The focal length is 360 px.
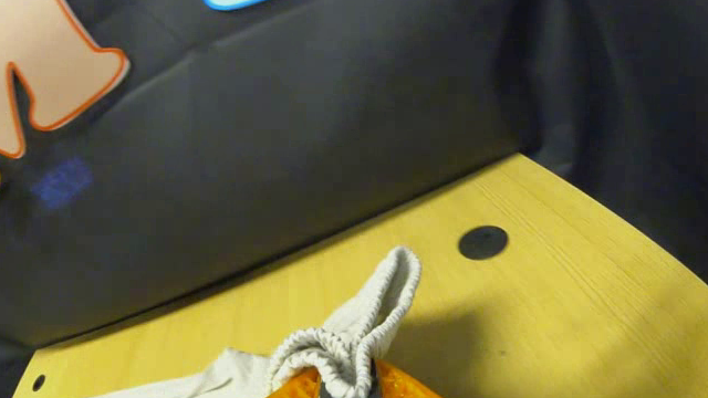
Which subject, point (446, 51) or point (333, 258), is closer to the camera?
point (446, 51)

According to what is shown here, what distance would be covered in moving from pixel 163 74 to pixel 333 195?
10.64 inches

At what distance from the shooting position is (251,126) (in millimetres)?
385

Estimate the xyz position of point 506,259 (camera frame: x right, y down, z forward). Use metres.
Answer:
(0.162, 0.071, 0.347)

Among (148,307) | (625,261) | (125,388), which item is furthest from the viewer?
(148,307)

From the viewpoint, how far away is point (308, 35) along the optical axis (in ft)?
1.143

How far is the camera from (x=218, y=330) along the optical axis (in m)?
0.412

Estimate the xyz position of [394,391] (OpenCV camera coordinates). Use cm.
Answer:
(1.5, 7.5, 10.6)

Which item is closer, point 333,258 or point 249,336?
point 249,336

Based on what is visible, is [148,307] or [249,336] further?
[148,307]

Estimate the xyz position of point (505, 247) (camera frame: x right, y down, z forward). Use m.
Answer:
(0.167, 0.058, 0.363)

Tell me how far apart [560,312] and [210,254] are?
435mm

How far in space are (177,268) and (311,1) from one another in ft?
1.430

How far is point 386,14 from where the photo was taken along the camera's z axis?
35.3 centimetres

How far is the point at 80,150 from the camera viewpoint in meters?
0.340

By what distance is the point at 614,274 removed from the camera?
0.875 ft

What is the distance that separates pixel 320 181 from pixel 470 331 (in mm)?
265

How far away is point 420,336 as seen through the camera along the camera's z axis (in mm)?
304

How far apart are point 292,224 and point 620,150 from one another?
0.506 meters

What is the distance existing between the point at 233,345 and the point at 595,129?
2.006 feet

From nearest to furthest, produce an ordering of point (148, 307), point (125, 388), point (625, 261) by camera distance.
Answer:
point (625, 261) → point (125, 388) → point (148, 307)

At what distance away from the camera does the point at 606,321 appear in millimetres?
232

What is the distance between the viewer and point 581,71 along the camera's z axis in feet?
1.336
